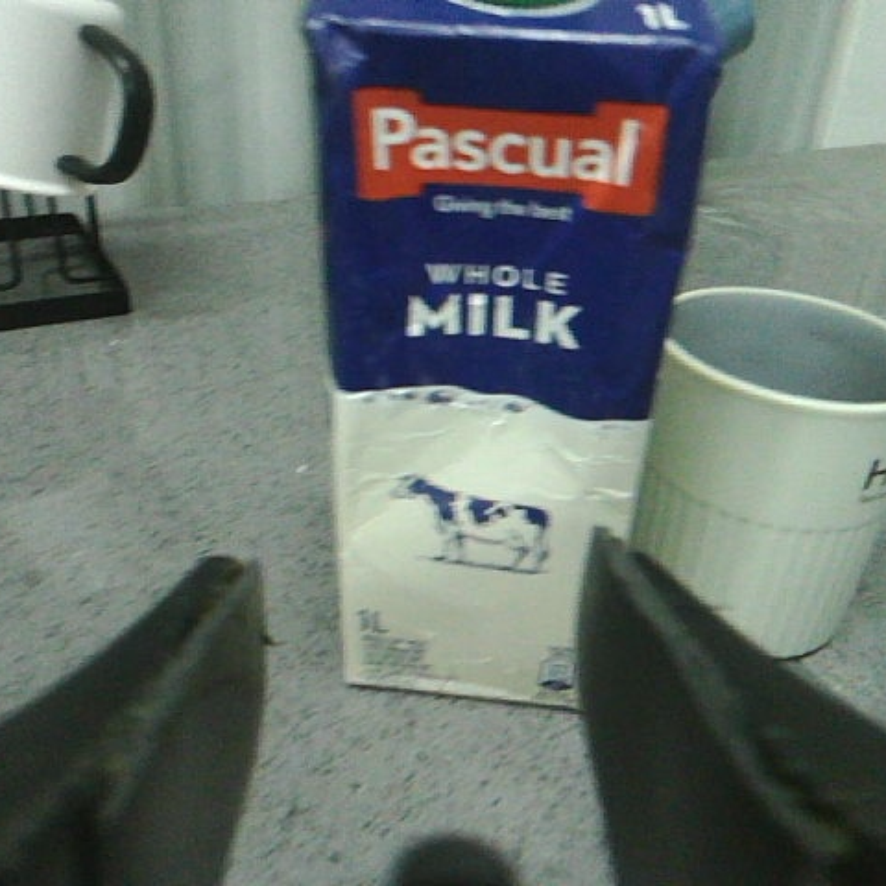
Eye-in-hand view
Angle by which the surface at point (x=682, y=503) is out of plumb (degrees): 6
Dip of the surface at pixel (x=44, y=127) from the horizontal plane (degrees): 87
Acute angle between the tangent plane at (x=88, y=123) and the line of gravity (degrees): 11
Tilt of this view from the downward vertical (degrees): 58
